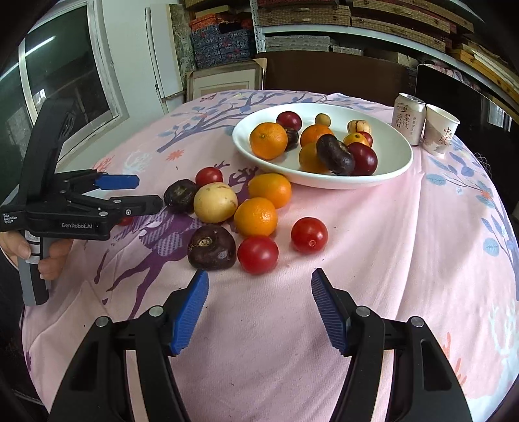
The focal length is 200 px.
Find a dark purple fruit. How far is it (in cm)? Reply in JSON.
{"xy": [211, 249], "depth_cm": 15.1}
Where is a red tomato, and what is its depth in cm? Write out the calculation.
Location: (308, 235)
Edge pixels: (291, 235), (328, 235)
Span in the image = 328 − 291 = 37 px
Physical span ≈ 2.9 cm
Distance = focal length × physical span ÷ span in the image = 200 × 2.9 ÷ 37 = 15.7 cm
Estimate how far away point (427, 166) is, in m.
0.222
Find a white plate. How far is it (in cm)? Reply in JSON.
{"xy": [393, 151], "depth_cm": 22.6}
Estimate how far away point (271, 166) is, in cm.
18.6
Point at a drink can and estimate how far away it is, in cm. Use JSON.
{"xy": [409, 112], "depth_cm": 22.9}
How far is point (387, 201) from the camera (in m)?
0.187
